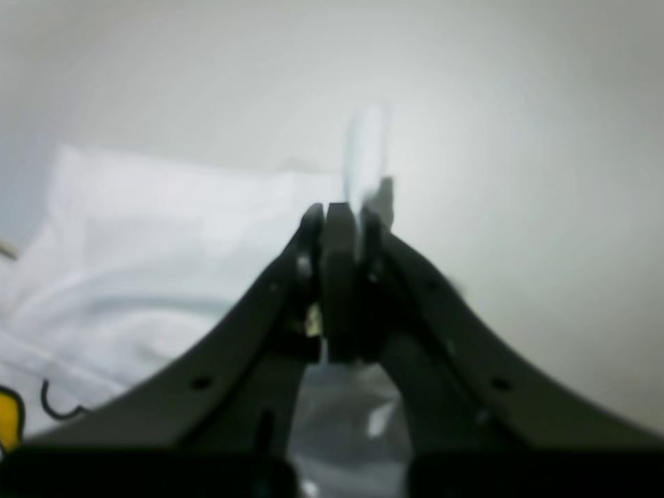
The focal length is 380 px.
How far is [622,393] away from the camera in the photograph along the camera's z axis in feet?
0.438

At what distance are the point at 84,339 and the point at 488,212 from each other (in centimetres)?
16.5

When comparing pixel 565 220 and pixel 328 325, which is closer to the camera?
pixel 328 325

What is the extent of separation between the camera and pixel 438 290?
80 millimetres

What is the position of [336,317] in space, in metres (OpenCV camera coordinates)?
(0.001, 0.017, 0.094)

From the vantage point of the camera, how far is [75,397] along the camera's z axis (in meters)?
0.165

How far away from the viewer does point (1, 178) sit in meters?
0.174

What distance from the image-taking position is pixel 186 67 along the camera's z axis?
15.4cm

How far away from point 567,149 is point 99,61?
184 mm

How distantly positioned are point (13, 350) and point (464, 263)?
187 millimetres

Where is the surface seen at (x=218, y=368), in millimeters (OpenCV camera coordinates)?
(-18, 19, 64)

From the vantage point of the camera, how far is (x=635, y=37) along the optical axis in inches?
4.75

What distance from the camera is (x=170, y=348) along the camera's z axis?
154 millimetres

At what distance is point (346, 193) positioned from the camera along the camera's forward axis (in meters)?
0.144

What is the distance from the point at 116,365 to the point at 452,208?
0.473 ft

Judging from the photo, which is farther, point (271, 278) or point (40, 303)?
point (40, 303)

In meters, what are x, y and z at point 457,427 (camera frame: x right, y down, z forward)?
(0.021, 0.029, 0.060)

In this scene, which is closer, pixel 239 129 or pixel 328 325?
pixel 328 325

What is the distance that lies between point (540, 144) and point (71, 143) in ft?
0.606

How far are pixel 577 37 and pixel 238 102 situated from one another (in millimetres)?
126

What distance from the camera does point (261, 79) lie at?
14.9cm
